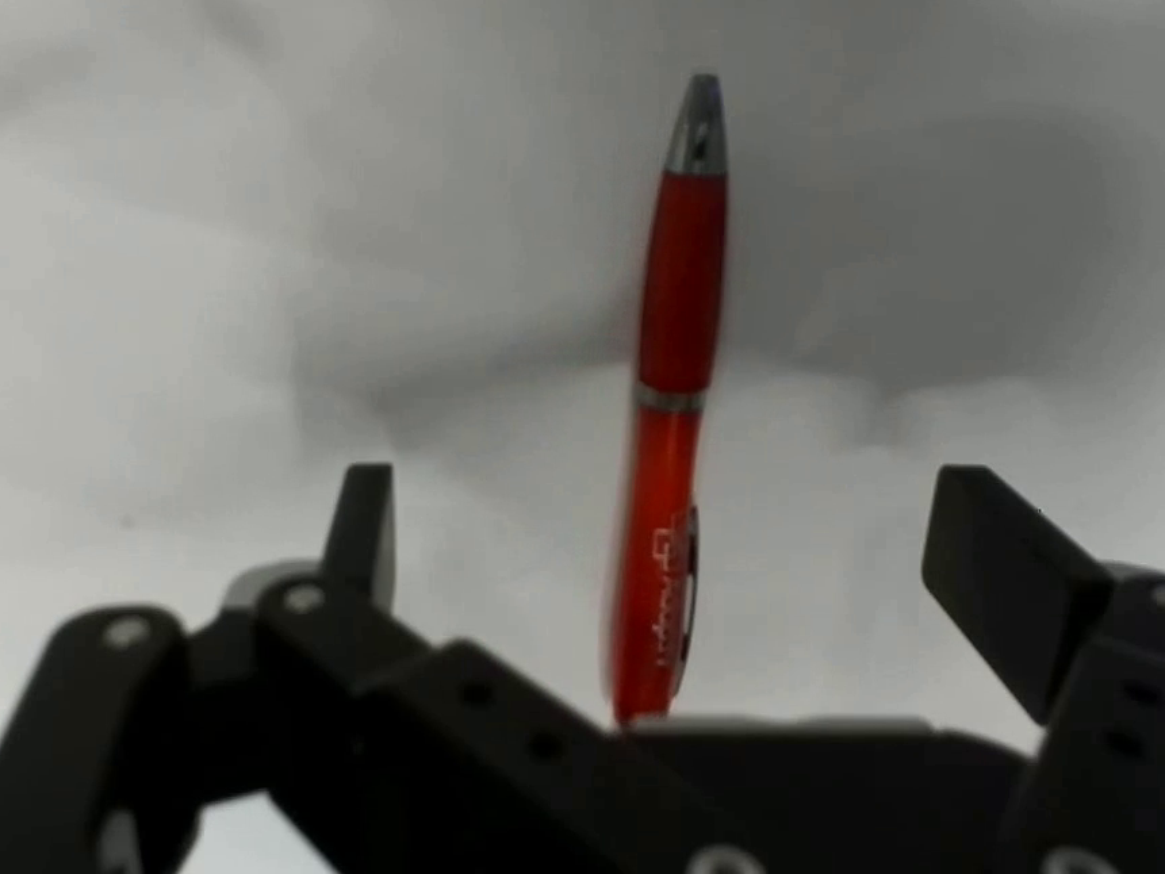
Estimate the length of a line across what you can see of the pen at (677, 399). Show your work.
Actual size: about 1.2 cm
Opposite edges: (635, 396), (702, 402)
Apparent size = sqrt((702 - 635)^2 + (402 - 396)^2) = 67 px
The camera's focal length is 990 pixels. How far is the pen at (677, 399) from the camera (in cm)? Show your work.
Distance = focal length * actual size / apparent size = 990 * 1.2 / 67 = 17.7 cm
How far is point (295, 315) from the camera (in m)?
0.179
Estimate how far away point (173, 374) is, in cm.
18.4
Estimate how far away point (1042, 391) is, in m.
0.186
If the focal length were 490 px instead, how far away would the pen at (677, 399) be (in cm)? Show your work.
Distance = focal length * actual size / apparent size = 490 * 1.2 / 67 = 8.8 cm
